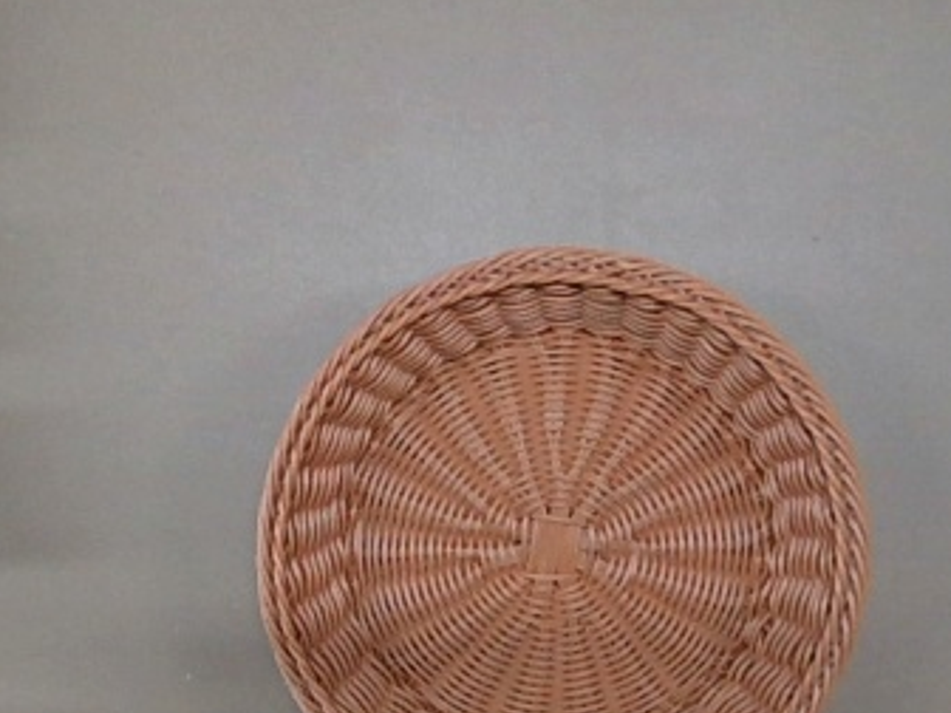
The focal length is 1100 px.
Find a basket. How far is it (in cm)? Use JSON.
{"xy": [558, 555], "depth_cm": 57.2}
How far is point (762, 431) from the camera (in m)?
0.55
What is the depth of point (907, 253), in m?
0.56
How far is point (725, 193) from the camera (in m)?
0.56
